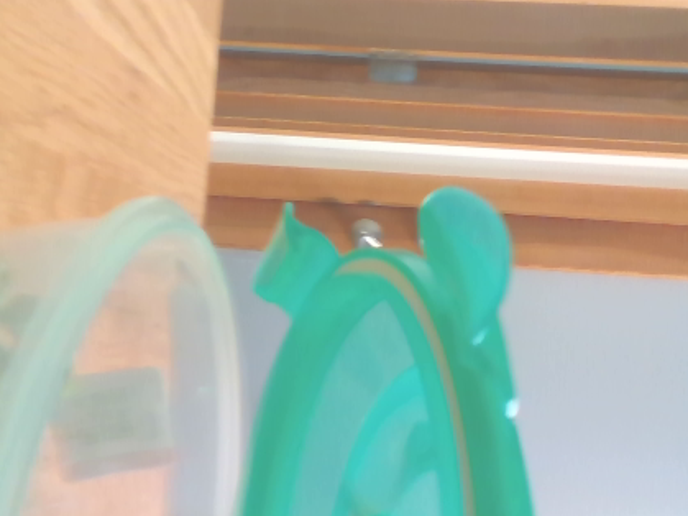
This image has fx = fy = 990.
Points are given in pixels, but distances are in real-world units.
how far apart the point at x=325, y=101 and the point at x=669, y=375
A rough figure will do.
Looks like 0.76 m.

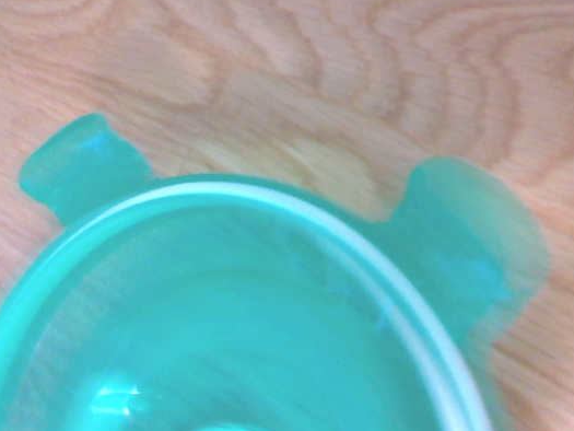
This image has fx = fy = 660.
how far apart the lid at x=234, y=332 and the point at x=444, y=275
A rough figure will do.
Looks like 0.06 m.

